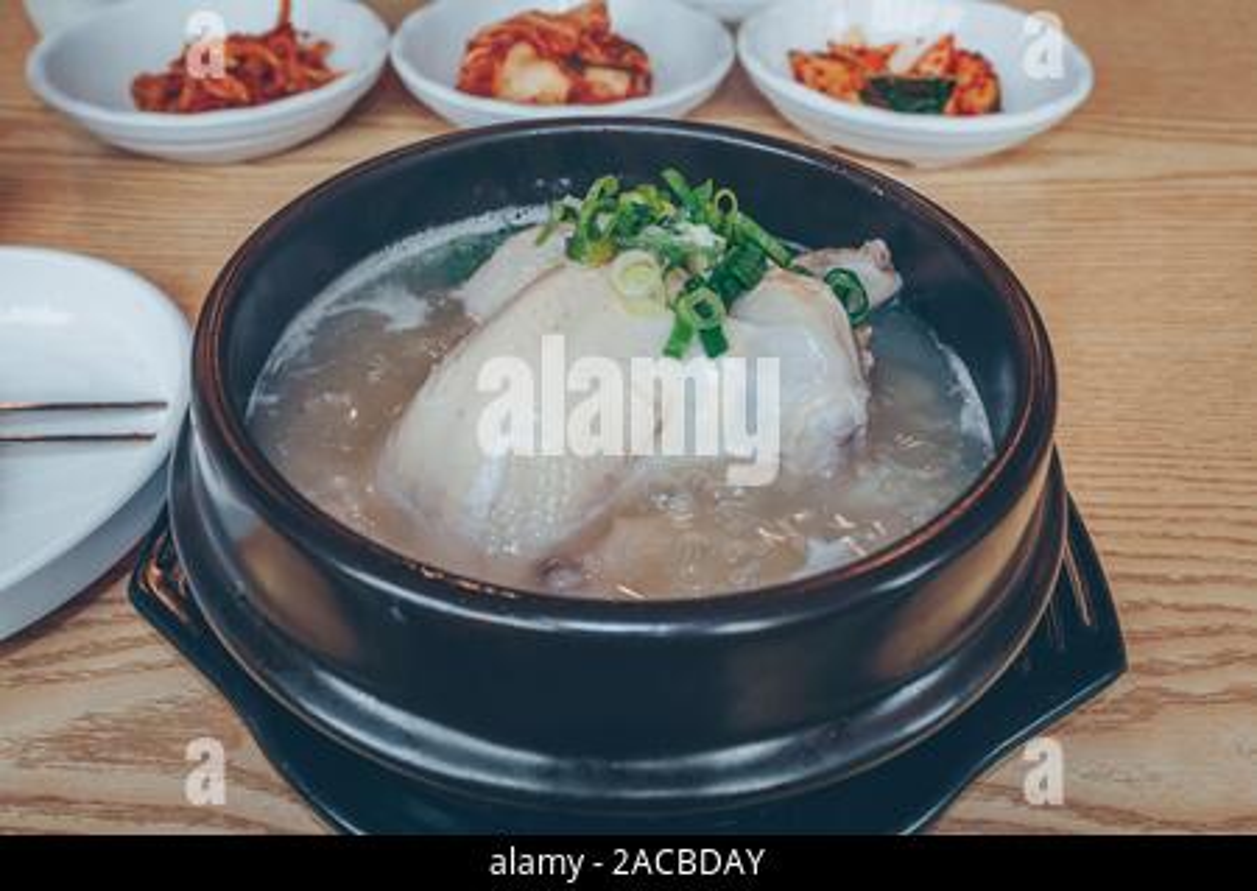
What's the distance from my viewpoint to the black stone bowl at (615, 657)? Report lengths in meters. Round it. 0.34m
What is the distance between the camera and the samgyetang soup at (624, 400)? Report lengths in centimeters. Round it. 41cm
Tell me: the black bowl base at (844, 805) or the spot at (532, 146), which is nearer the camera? the black bowl base at (844, 805)
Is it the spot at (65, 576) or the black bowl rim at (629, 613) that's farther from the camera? the spot at (65, 576)
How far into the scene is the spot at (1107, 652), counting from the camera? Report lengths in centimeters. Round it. 41cm
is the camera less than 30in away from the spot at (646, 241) yes
